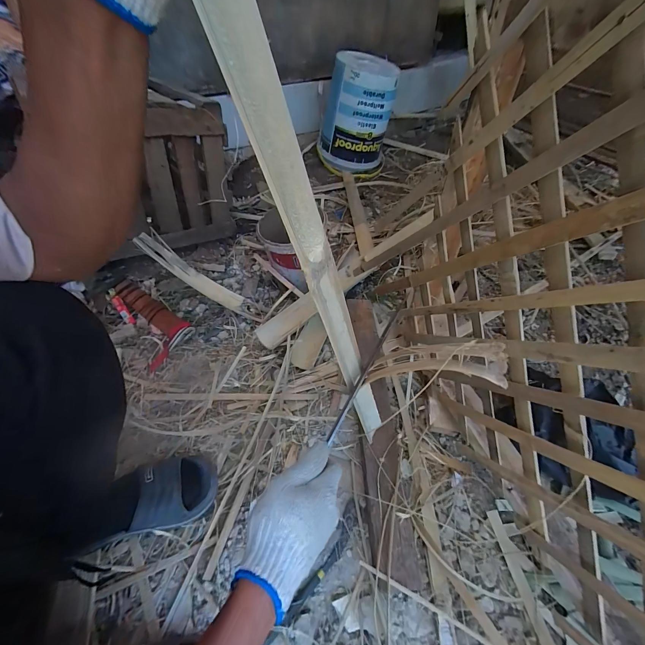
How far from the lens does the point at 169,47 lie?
3.192ft

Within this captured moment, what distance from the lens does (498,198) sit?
1.032ft

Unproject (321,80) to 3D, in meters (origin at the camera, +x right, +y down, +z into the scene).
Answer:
(-0.004, -1.031, 1.245)

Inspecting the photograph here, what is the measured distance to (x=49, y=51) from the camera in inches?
6.54

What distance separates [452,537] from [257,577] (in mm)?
350

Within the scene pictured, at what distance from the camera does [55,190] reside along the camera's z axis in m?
0.224

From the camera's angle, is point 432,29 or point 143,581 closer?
point 143,581

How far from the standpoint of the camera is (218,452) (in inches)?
21.43

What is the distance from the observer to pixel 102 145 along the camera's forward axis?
0.212 meters

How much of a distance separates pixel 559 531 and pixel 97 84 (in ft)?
2.155

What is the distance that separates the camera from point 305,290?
2.449ft

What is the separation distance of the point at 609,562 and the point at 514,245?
0.512 metres

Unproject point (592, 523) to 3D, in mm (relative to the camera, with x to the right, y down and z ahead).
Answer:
(267, 198, 291)

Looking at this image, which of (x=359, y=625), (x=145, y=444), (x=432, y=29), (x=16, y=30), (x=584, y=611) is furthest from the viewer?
(x=432, y=29)

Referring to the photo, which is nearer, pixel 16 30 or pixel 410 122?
pixel 16 30

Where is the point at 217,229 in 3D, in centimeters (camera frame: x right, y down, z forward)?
(-32.6, -29.2, 92.9)

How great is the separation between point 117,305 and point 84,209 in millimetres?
666

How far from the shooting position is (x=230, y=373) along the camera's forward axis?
62.4 centimetres

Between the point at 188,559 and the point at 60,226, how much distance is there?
0.494 m

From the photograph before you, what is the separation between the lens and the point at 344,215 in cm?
109.9

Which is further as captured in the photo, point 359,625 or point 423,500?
point 423,500

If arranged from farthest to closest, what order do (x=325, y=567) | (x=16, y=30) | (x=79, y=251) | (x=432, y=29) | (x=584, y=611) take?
(x=432, y=29), (x=16, y=30), (x=325, y=567), (x=584, y=611), (x=79, y=251)

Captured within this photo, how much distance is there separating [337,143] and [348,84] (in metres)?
0.203
